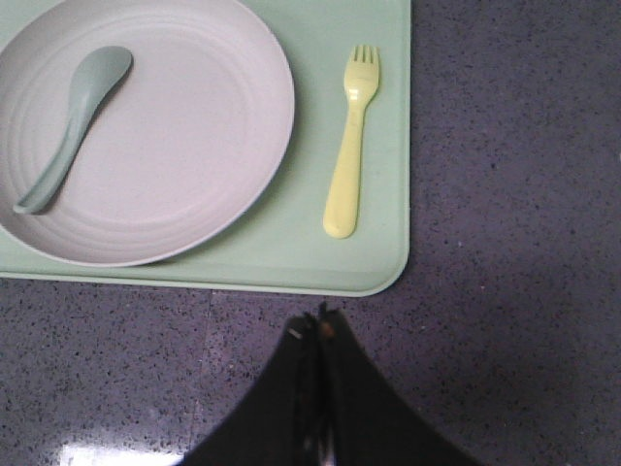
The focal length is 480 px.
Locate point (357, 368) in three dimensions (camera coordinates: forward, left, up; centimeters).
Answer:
(8.7, -0.9, -2.7)

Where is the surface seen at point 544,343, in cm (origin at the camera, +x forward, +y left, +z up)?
(29.9, -14.7, -7.5)

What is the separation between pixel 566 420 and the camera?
284 millimetres

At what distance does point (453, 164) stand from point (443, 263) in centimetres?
7.4

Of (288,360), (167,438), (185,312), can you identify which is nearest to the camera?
(288,360)

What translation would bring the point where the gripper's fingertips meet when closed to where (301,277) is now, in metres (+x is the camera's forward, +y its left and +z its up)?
(0.199, 0.007, -0.005)

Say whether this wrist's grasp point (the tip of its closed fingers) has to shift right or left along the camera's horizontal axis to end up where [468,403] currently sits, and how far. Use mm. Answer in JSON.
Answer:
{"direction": "right", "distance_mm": 94}

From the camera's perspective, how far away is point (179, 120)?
357mm

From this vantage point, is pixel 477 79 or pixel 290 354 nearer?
pixel 290 354

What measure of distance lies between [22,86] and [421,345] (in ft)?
1.116

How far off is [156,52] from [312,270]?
0.694ft

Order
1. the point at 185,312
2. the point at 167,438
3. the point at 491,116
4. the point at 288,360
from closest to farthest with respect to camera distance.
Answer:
the point at 288,360 → the point at 167,438 → the point at 185,312 → the point at 491,116

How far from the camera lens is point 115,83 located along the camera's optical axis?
0.360 m

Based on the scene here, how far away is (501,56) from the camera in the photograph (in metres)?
0.370

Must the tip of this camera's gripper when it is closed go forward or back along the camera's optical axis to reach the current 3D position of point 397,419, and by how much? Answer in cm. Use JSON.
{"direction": "back", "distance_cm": 4.6}

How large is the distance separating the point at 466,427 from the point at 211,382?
0.157 meters

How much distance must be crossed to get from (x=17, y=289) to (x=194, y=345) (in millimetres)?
130

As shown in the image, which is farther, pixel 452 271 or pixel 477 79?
pixel 477 79

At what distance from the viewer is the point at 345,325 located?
0.344 ft

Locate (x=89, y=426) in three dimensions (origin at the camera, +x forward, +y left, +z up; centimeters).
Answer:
(29.6, 13.4, -12.6)

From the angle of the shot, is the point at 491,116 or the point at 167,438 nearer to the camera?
the point at 167,438

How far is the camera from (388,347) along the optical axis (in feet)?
0.992

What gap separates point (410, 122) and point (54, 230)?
10.33 inches

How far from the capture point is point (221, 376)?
302 millimetres

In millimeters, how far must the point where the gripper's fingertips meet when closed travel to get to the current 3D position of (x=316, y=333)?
17

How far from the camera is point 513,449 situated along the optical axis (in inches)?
11.03

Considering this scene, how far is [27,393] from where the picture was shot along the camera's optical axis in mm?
304
